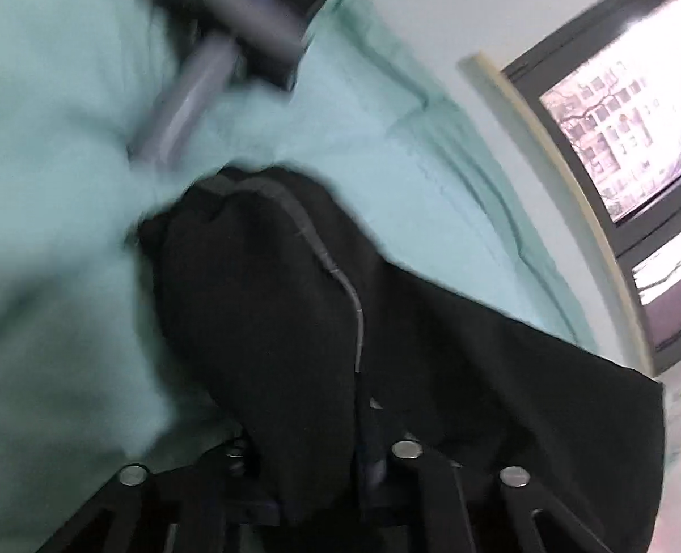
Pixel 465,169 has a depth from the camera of 63.1 centimetres.
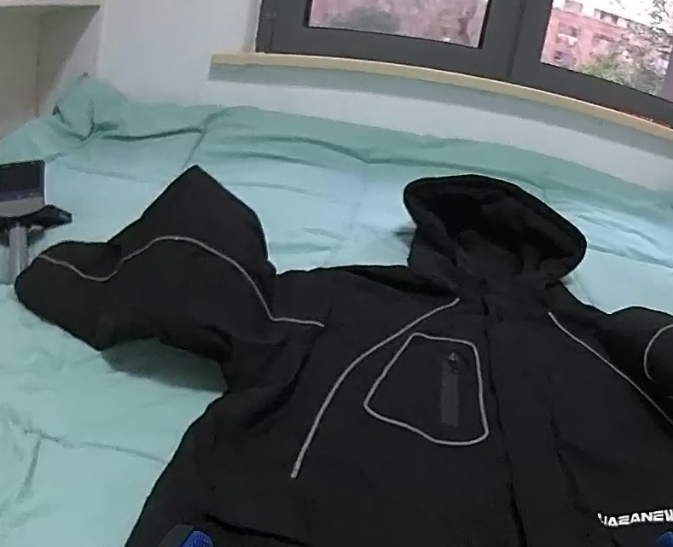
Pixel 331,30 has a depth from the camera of 119.3 centimetres.
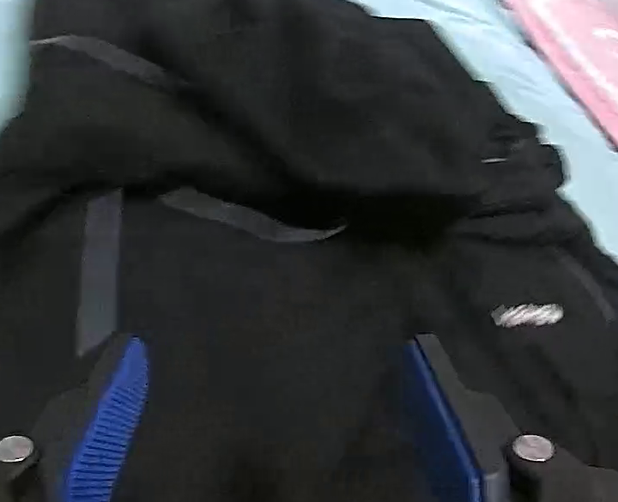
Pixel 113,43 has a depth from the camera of 27.9 centimetres.
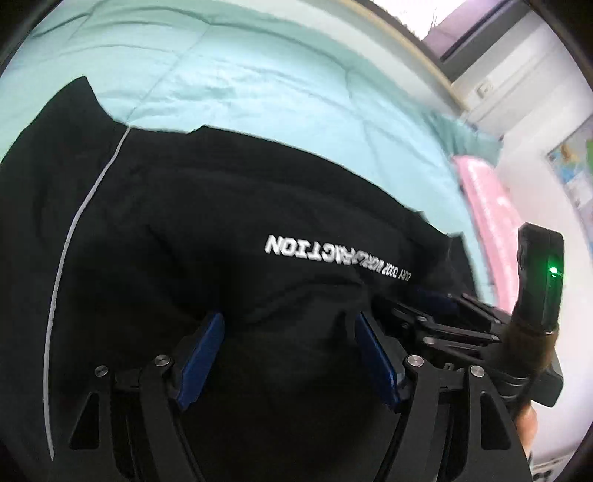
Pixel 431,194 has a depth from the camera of 38.1 centimetres.
